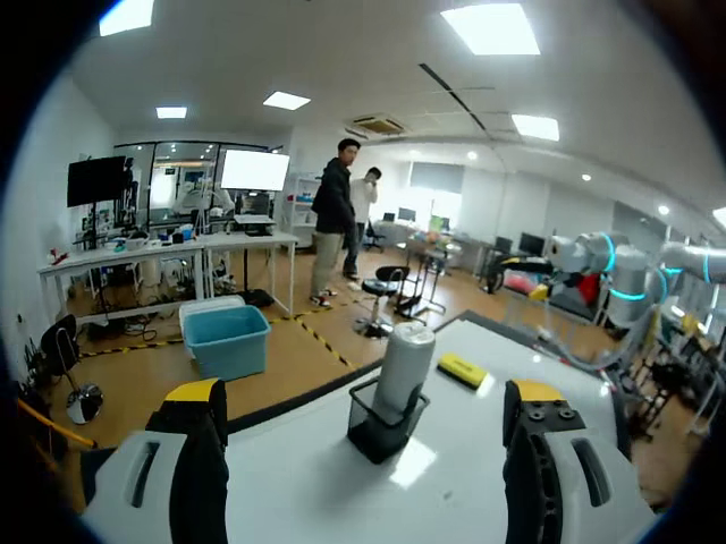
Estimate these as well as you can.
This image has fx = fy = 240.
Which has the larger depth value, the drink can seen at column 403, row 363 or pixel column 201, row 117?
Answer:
My answer is pixel column 201, row 117.
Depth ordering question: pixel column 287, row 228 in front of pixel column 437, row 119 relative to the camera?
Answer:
Nope.
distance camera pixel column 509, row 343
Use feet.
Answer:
2.1 feet or so.
